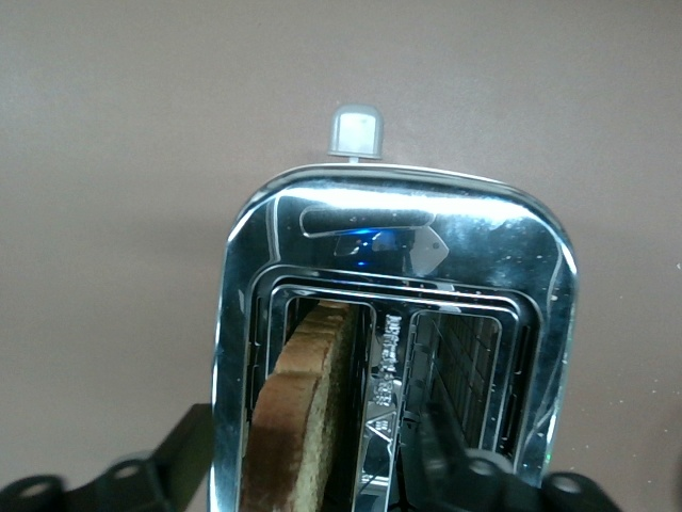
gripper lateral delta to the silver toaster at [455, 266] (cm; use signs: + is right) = 5
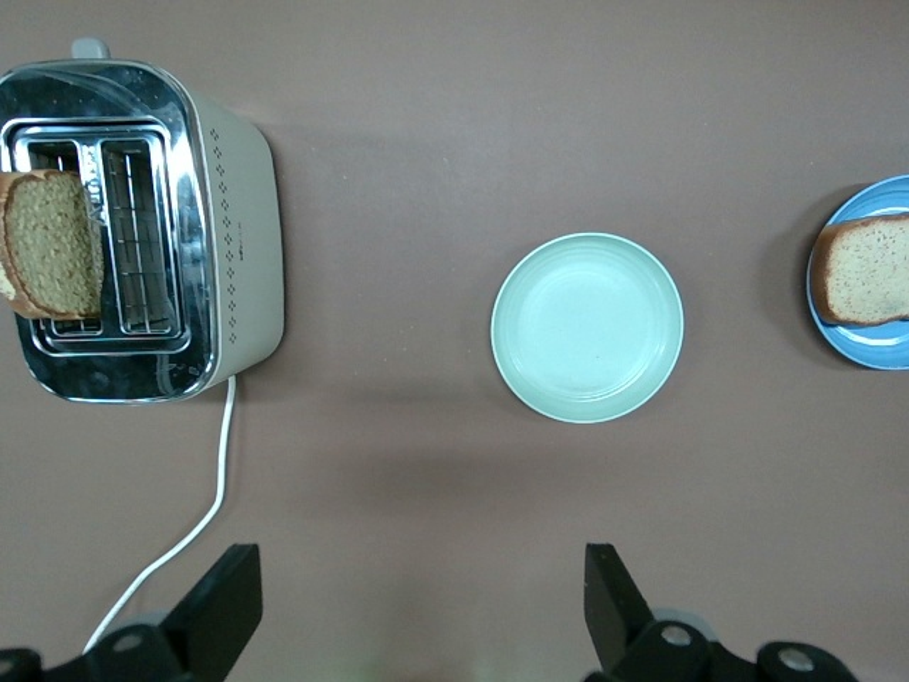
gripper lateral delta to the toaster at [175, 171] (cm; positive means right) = -19
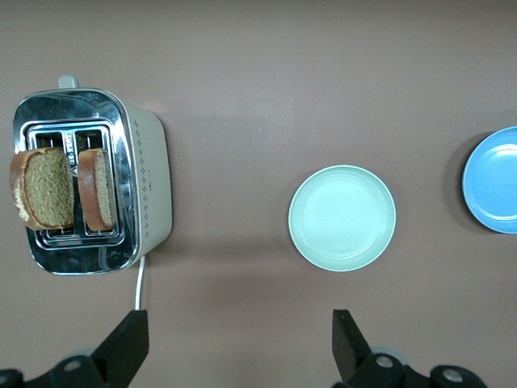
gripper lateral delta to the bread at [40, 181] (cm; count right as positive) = -27
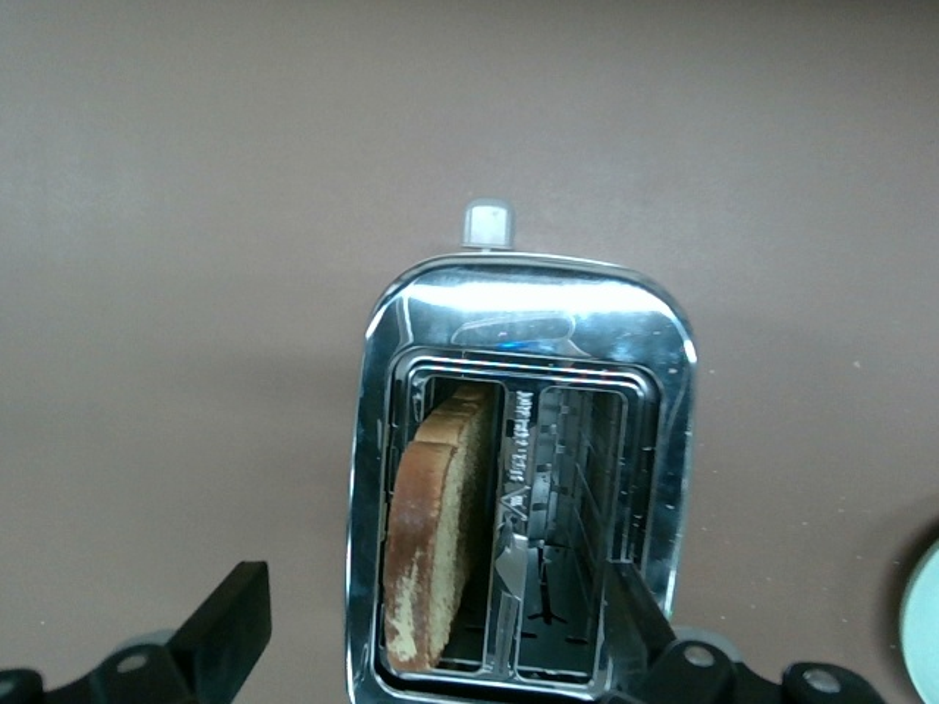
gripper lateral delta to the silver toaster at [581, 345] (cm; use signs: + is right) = 6
